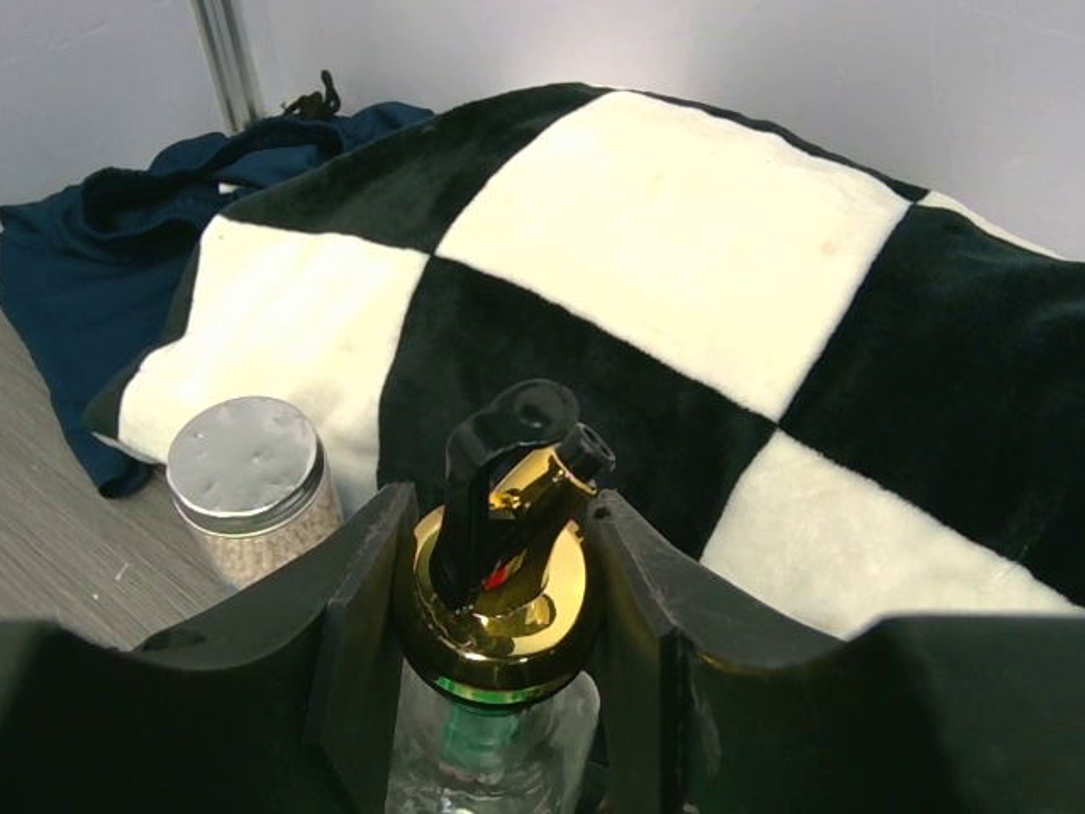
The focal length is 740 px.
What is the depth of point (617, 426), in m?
0.268
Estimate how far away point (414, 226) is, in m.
0.313
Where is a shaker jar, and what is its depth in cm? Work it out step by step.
Location: (248, 470)
Opposite edges: (187, 522), (319, 442)
Apparent span = sqrt((319 - 187)^2 + (522 - 442)^2) = 154 px
Real span: about 5.5 cm
Distance = focal length * real span / apparent span = 740 * 5.5 / 154 = 26.4 cm
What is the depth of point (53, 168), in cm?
60.1
